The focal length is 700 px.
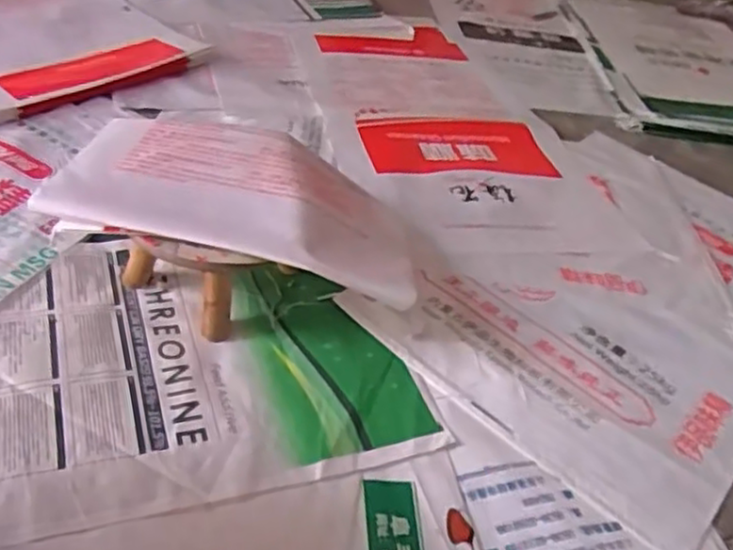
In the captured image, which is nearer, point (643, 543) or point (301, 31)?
point (643, 543)

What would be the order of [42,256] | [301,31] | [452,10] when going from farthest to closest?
[452,10], [301,31], [42,256]

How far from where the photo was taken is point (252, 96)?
1354 mm

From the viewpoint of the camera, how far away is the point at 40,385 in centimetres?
81.2

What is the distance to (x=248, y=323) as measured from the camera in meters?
0.96

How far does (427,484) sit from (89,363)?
43.4 cm

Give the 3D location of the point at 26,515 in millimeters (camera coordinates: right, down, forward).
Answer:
(-347, 245, 704)

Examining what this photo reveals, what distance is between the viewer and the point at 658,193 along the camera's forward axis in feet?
4.58

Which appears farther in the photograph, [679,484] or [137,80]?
[137,80]

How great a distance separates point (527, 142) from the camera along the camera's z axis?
1462 mm

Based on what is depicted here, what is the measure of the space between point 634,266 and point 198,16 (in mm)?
1086

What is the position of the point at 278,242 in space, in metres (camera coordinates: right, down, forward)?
(-0.111, -0.041, 0.858)

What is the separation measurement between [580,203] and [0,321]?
38.77 inches

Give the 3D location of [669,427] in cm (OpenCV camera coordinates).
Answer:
(38.2, 19.0, 96.8)

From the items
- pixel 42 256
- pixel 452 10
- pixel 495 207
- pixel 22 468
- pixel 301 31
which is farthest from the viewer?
pixel 452 10

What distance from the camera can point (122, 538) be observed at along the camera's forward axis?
0.72 meters

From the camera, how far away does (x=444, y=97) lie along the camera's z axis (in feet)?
5.03

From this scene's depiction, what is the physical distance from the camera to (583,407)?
3.154 feet

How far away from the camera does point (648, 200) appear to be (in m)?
1.37

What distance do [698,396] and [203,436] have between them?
664 mm

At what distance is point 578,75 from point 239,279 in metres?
1.16

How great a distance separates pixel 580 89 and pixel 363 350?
3.500 ft

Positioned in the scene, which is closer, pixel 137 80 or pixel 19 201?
pixel 19 201
